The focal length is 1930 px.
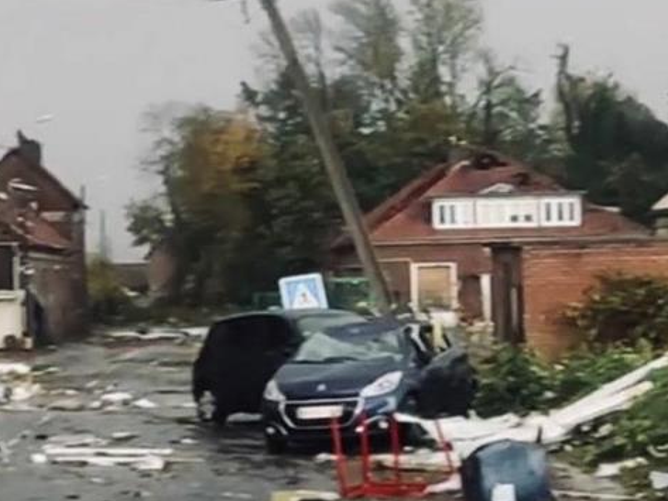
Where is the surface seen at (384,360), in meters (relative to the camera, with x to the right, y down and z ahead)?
(0.65, 1.41, 24.74)

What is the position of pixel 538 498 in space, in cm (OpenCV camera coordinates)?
(171, 207, 1608)

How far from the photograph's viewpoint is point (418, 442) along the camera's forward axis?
23.8 m

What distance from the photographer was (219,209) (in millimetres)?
75057

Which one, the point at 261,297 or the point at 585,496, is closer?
the point at 585,496

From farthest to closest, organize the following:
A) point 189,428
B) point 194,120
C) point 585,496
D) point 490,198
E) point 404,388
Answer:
point 194,120 > point 490,198 > point 189,428 > point 404,388 > point 585,496

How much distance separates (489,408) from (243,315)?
503 cm

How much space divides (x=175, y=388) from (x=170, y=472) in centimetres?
1826

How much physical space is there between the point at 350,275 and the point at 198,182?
39.4 feet

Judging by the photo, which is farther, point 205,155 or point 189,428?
point 205,155

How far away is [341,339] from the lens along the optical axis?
25.8 meters

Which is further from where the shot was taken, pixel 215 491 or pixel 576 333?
pixel 576 333

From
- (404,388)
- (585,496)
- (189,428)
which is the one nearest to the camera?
(585,496)

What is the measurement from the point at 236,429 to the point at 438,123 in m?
50.2

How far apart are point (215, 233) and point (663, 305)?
154ft

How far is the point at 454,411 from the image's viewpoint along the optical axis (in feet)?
85.3

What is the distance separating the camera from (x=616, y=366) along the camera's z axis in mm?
26355

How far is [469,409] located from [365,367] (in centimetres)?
284

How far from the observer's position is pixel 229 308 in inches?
2831

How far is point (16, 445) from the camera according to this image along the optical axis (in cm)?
2665

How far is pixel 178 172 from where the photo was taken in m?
78.0

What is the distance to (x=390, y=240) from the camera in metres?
68.2

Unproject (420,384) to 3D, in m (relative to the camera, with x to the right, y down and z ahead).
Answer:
(1.10, 1.71, 24.57)
